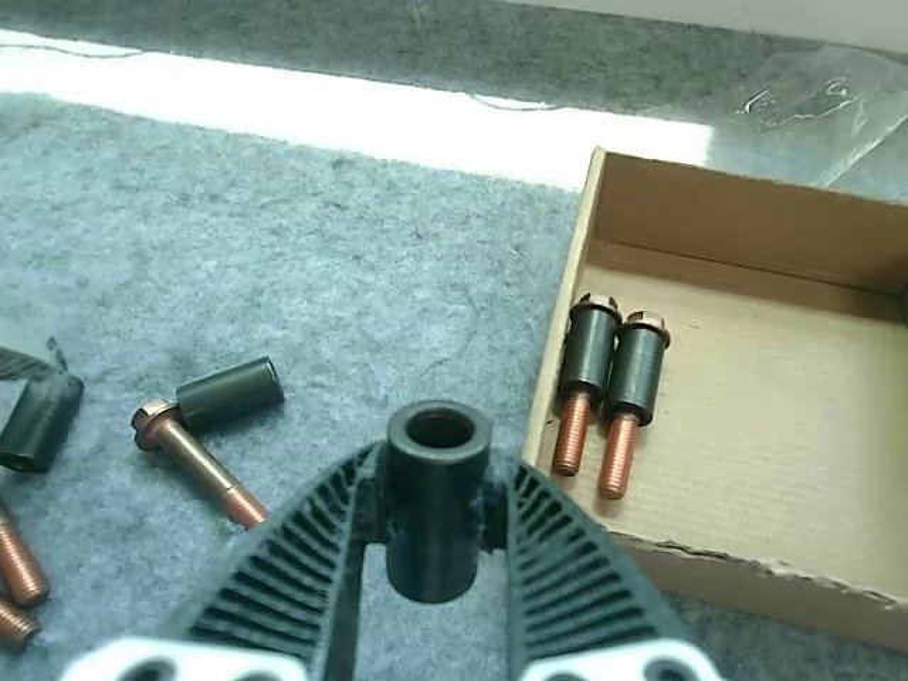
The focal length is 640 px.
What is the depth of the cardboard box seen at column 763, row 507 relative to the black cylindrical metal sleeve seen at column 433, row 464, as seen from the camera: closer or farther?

farther

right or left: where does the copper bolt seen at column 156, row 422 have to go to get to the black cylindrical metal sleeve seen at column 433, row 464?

right

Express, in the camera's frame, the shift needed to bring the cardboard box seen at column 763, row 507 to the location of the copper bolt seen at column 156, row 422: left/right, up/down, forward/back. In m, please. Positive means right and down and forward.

(-0.212, -0.030, -0.002)

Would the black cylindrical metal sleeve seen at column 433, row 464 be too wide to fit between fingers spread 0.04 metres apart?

Nope.

